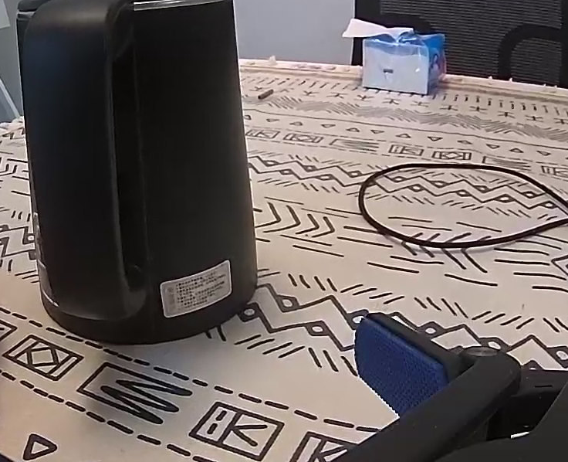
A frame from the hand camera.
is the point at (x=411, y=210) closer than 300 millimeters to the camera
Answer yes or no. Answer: No.
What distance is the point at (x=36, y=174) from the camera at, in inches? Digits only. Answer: 7.9
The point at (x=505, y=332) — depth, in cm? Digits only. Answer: 29.4
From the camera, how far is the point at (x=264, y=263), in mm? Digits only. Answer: 361
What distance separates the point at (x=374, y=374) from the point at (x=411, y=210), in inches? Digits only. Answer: 12.0
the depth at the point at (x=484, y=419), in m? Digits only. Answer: 0.078
